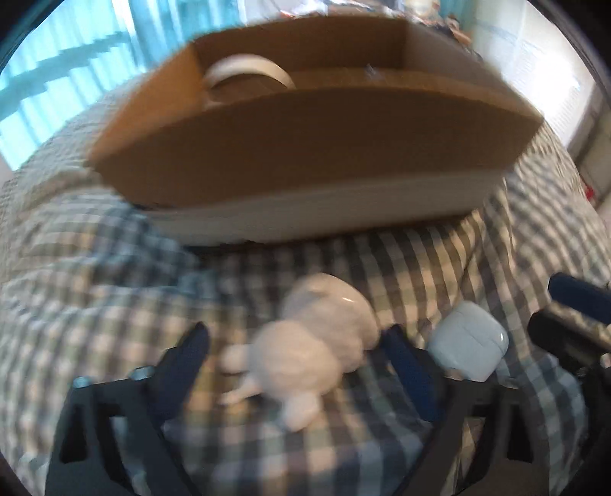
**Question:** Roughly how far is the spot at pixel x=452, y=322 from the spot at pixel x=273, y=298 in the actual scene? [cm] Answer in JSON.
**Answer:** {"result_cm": 11.0}

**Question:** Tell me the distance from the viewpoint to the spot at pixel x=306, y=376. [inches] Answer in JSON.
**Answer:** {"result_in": 3.4}

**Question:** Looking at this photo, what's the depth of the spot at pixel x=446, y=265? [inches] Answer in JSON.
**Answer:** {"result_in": 5.4}

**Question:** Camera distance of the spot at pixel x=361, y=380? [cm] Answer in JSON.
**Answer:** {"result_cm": 10.9}

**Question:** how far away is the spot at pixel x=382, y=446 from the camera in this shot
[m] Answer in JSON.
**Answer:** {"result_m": 0.075}

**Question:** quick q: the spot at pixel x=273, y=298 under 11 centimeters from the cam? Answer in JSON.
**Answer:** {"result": false}

